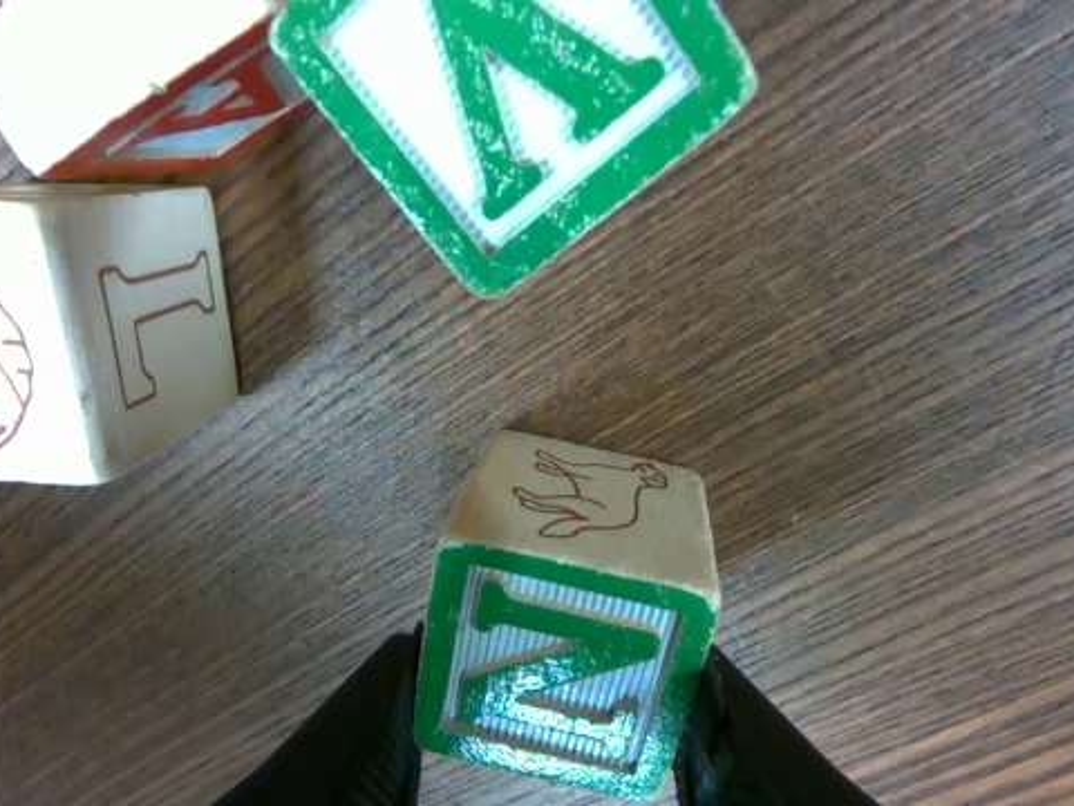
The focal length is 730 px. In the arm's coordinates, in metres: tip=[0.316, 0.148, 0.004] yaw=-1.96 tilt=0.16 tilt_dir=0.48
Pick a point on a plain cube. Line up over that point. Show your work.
Plain cube: at (133, 88)
Spot straight below the gripper: (548, 668)
Offset right in the image ≈ -0.035 m
Offset up in the image ≈ 0.069 m
Image right, in the arm's axes = (cos(yaw), sin(yaw)) = (cos(-1.96), sin(-1.96)) = (-0.379, -0.925)
Image up, in the arm's axes = (-sin(yaw), cos(yaw)) = (0.925, -0.379)
Move = offset right · image right + offset up · image up = -0.035 · (-0.379, -0.925) + 0.069 · (0.925, -0.379) = (0.077, 0.006) m
New position = tip + move = (0.316, 0.148) + (0.077, 0.006) = (0.393, 0.154) m
Distance to move = √(0.077² + 0.006²) = 0.077 m
Lined up to begin with (within 0.02 m)? 0.077 ≥ 0.02, so no
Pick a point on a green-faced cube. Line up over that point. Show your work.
Green-faced cube: at (515, 108)
Spot straight below the gripper: (548, 668)
Offset right in the image ≈ 0.000 m
Offset up in the image ≈ 0.067 m
Image right, in the arm's axes = (cos(yaw), sin(yaw)) = (cos(-1.96), sin(-1.96)) = (-0.379, -0.925)
Image up, in the arm's axes = (-sin(yaw), cos(yaw)) = (0.925, -0.379)
Move = offset right · image right + offset up · image up = 0.000 · (-0.379, -0.925) + 0.067 · (0.925, -0.379) = (0.062, -0.025) m
New position = tip + move = (0.316, 0.148) + (0.062, -0.025) = (0.378, 0.123) m
Distance to move = √(0.062² + (-0.025)²) = 0.067 m
Lined up to begin with (within 0.02 m)? 0.067 ≥ 0.02, so no
